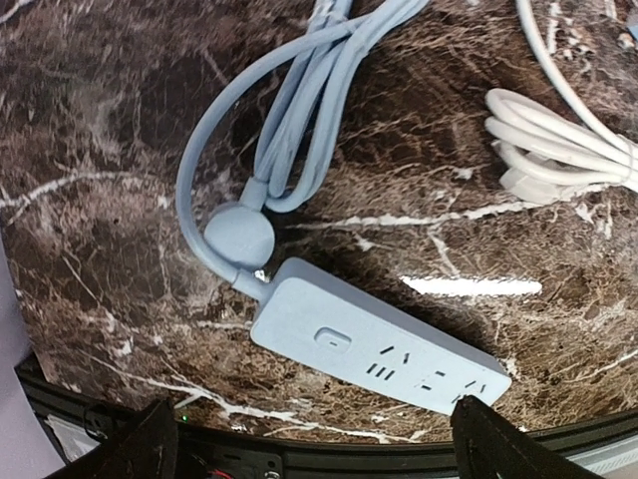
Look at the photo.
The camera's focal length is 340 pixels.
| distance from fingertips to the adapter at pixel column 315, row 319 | 6.9 cm |
